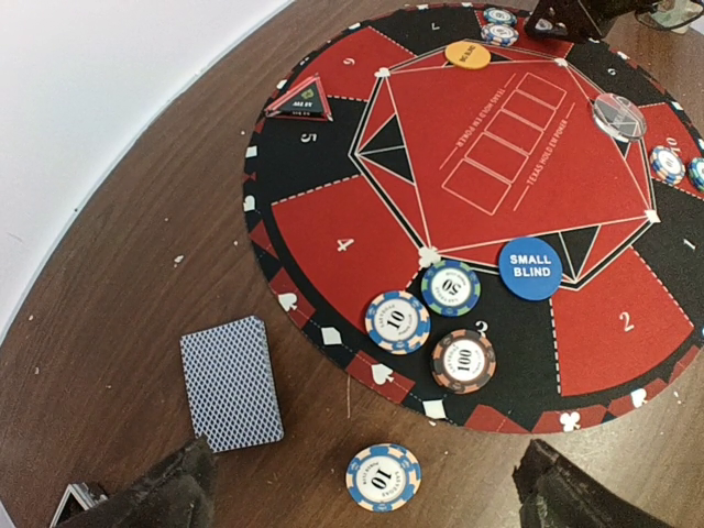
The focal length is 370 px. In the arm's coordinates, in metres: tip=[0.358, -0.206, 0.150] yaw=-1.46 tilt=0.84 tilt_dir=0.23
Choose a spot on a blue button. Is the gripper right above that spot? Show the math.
Blue button: at (529, 263)
Where the gripper would land: (391, 445)
Gap right in the picture ≈ 0.101 m
Gap up in the picture ≈ 0.117 m
Picture right, in the arm's axes = (cos(yaw), sin(yaw)) = (cos(-1.46), sin(-1.46)) = (0.111, -0.994)
Picture up, in the arm's axes = (-sin(yaw), cos(yaw)) = (0.994, 0.111)
Move = gap right × picture right + gap up × picture up = 0.101 × (0.111, -0.994) + 0.117 × (0.994, 0.111) = (0.128, -0.087) m
Goal = tip + move = (0.358, -0.206) + (0.128, -0.087) = (0.486, -0.293) m
Length of the move = √(0.128² + (-0.087)²) = 0.155 m
Lined up (within 0.02 m)? 0.155 ≥ 0.02, so no
